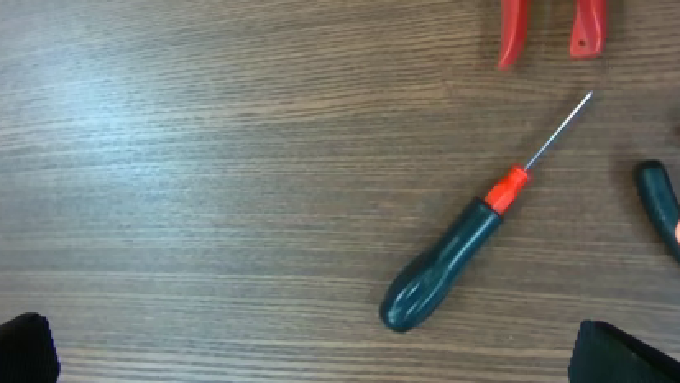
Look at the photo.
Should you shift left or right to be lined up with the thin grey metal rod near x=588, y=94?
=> right
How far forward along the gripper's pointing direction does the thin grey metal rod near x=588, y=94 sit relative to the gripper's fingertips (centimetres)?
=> 17
